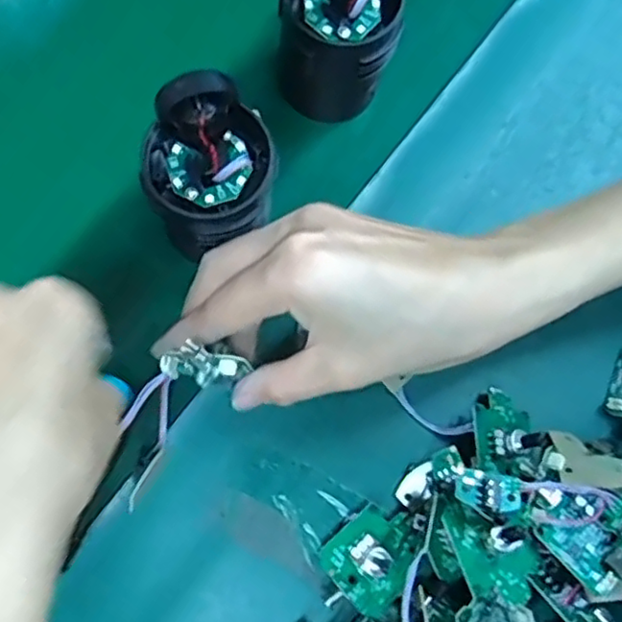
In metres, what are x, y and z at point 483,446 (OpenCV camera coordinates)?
(0.074, 0.060, 0.290)

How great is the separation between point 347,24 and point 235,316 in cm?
15.5

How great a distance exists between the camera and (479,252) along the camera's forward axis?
235 millimetres

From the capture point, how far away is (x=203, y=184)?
0.906ft

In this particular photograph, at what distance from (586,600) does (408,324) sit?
5.56 inches

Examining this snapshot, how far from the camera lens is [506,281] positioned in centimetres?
23.0

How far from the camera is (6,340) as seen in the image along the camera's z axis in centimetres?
18.5

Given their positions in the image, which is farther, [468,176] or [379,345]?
[468,176]

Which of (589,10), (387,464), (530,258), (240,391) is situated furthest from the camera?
(589,10)

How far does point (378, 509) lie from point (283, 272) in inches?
5.06

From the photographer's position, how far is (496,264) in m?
0.23

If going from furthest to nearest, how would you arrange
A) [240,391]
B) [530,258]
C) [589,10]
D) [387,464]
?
1. [589,10]
2. [387,464]
3. [240,391]
4. [530,258]

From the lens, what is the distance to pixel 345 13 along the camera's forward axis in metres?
0.31

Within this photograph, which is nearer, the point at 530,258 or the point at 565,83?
the point at 530,258

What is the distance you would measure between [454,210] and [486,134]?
0.160ft

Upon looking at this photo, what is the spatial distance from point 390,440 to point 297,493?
50 mm

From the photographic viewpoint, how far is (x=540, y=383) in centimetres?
32.6

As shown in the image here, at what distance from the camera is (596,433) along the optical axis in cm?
31.6

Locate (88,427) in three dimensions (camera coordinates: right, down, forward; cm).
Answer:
(-6.8, 3.6, 19.3)

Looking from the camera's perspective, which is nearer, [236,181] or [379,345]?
[379,345]

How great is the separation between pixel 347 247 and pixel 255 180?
0.225 feet

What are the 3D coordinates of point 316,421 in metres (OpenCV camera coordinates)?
(0.001, 0.052, 0.303)

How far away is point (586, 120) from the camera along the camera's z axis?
36.2 cm
